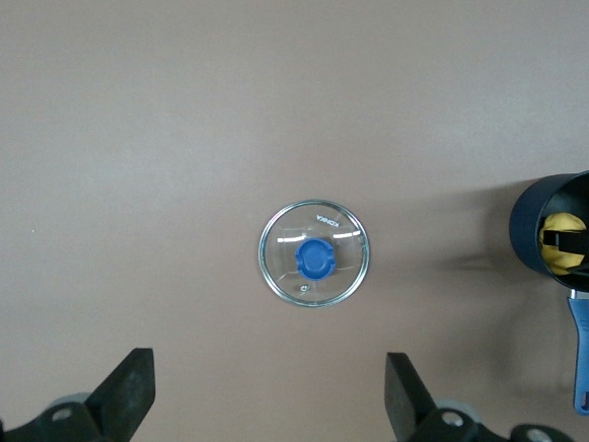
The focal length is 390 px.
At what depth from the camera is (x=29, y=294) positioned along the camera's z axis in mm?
635

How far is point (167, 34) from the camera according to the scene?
59.5 centimetres

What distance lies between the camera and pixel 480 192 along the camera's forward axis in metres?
0.609

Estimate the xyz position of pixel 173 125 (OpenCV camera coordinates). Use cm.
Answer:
(-18.6, -14.8, 60.7)

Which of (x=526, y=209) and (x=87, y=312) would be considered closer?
(x=526, y=209)

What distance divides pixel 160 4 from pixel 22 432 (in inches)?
24.89

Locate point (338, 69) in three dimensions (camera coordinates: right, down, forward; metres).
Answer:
(0.066, -0.229, 0.595)

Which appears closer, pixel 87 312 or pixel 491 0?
pixel 491 0

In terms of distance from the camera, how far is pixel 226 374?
644 mm

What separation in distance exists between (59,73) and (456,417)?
70.0 centimetres

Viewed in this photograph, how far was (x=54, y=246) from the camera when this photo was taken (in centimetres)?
62.8

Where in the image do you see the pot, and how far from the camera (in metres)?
(535, 222), 0.532 metres

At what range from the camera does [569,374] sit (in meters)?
0.633

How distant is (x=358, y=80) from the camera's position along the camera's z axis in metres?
0.596

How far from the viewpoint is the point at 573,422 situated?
2.101 ft

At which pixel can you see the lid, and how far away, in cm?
(314,253), 56.9 cm

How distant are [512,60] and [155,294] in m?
0.662

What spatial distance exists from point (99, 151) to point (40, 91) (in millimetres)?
128
